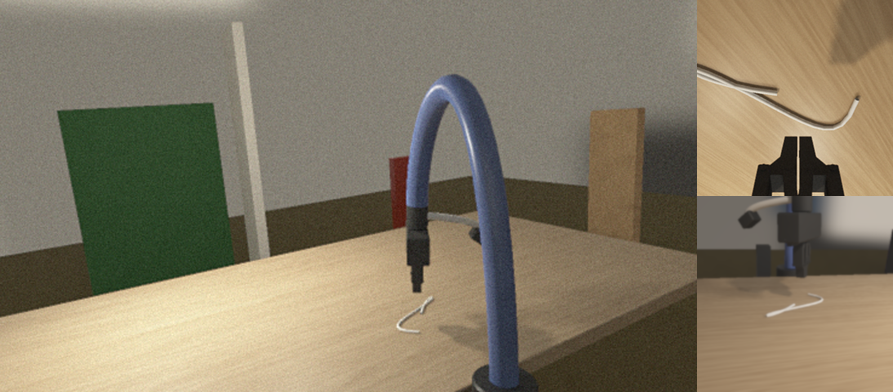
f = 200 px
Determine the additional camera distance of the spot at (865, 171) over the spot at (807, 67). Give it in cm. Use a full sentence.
Relative to the camera, the spot at (865, 171) is deeper than the spot at (807, 67) by 9.2 cm.
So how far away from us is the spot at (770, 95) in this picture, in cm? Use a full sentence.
The depth of the spot at (770, 95) is 19.4 cm.
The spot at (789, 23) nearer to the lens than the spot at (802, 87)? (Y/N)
Y.
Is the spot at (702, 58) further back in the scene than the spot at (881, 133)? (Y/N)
N.
